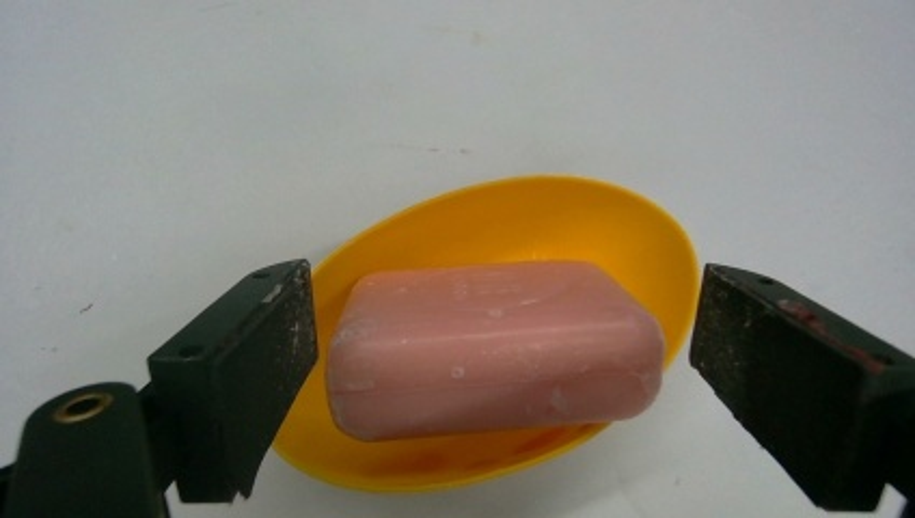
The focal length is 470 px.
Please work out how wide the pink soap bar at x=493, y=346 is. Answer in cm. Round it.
4 cm
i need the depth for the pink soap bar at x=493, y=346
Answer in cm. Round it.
10 cm
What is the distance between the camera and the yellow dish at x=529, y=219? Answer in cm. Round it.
15 cm
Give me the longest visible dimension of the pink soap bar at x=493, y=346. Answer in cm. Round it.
7 cm
